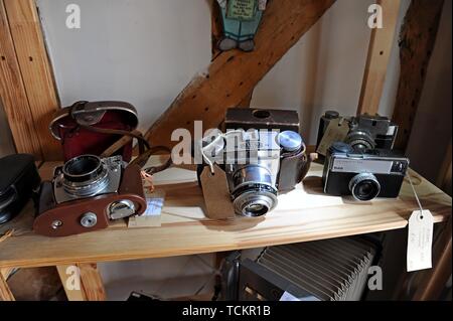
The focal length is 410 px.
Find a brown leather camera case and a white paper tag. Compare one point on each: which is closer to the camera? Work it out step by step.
Brown leather camera case: pixel (86, 206), depth ≈ 45.1 cm
White paper tag: pixel (420, 241), depth ≈ 51.6 cm
Compare the depths: 45.1 < 51.6
Closer to the camera: brown leather camera case
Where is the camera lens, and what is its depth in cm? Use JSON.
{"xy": [253, 191], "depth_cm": 46.5}
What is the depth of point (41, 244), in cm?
46.2
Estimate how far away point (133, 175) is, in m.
0.48
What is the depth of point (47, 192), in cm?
47.6
